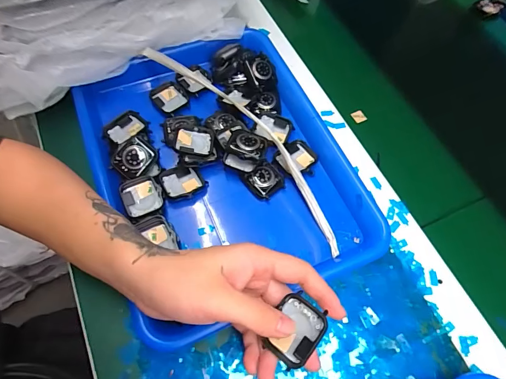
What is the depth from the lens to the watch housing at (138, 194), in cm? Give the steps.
Opposite edges: (122, 202), (161, 189)
Actual span parallel to the image plane ~ 4.2 cm
Span in the image = sqrt((161 - 122)**2 + (202 - 189)**2) = 41 px
Focal length ~ 350 px
Depth = focal length * actual span / span in the image = 350 * 4.2 / 41 = 35.9 cm
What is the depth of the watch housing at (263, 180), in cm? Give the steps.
Opposite edges: (249, 191), (278, 171)
Actual span parallel to the image plane ~ 3.8 cm
Span in the image = sqrt((278 - 249)**2 + (191 - 171)**2) = 35 px
Depth = focal length * actual span / span in the image = 350 * 3.8 / 35 = 38.0 cm
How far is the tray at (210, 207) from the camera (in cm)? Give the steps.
Opposite edges: (95, 82), (209, 335)
Actual span parallel to the image plane ~ 31.2 cm
Span in the image = sqrt((209 - 95)**2 + (335 - 82)**2) = 277 px
Depth = focal length * actual span / span in the image = 350 * 31.2 / 277 = 39.4 cm
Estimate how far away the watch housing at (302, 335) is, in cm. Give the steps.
Opposite edges: (327, 311), (287, 368)
Actual span parallel to the image plane ~ 5.1 cm
Span in the image = sqrt((327 - 287)**2 + (368 - 311)**2) = 70 px
Depth = focal length * actual span / span in the image = 350 * 5.1 / 70 = 25.5 cm
